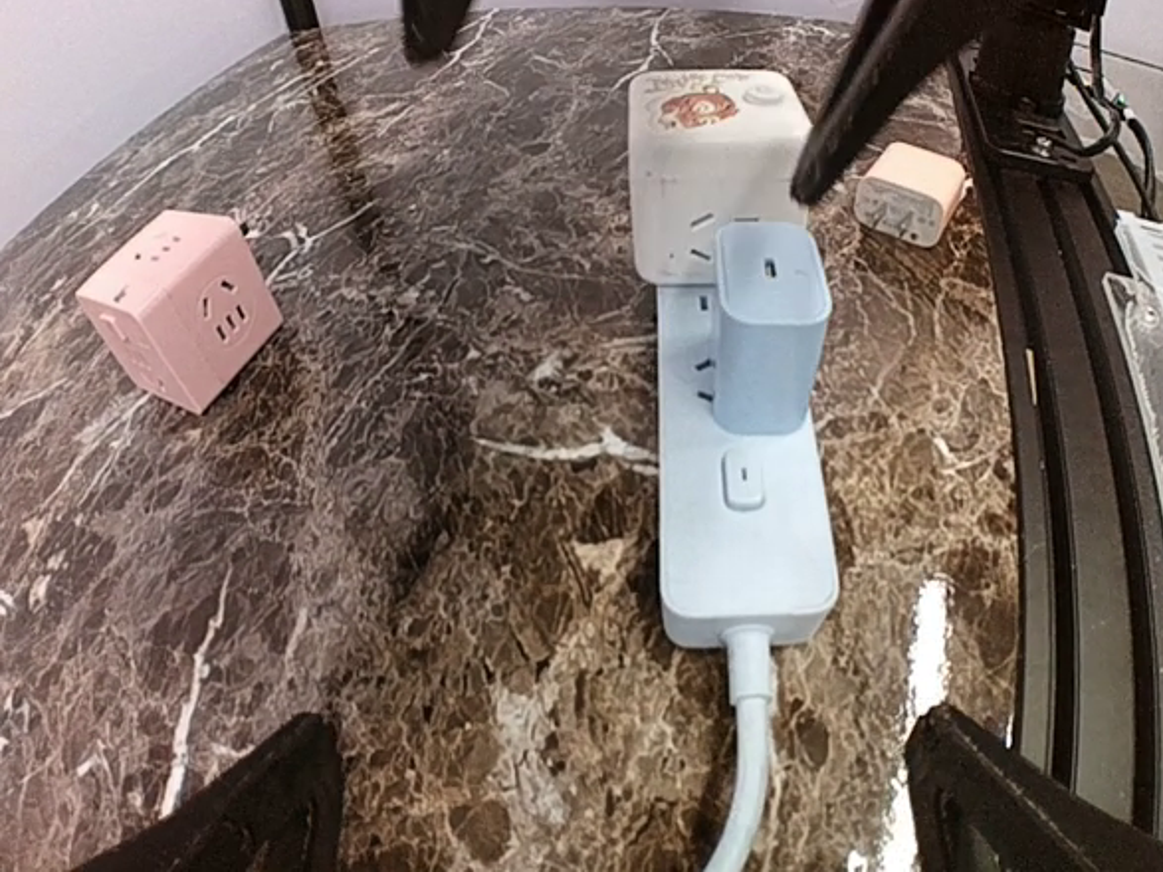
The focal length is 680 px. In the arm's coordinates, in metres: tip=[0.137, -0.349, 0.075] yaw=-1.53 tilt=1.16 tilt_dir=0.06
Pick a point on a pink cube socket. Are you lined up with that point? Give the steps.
Pink cube socket: at (183, 308)
Going straight down, the gripper lands at: (648, 817)
Error right in the picture ≈ -0.169 m
Error up in the picture ≈ 0.154 m
Picture right, in the arm's axes = (cos(yaw), sin(yaw)) = (cos(-1.53), sin(-1.53)) = (0.041, -0.999)
Picture up, in the arm's axes = (-sin(yaw), cos(yaw)) = (0.999, 0.041)
Move = error right × picture right + error up × picture up = -0.169 × (0.041, -0.999) + 0.154 × (0.999, 0.041) = (0.147, 0.175) m
Goal = tip + move = (0.137, -0.349) + (0.147, 0.175) = (0.284, -0.174) m
Length of the move = √(0.147² + 0.175²) = 0.229 m
Lined up (within 0.02 m)? 0.229 ≥ 0.02, so no
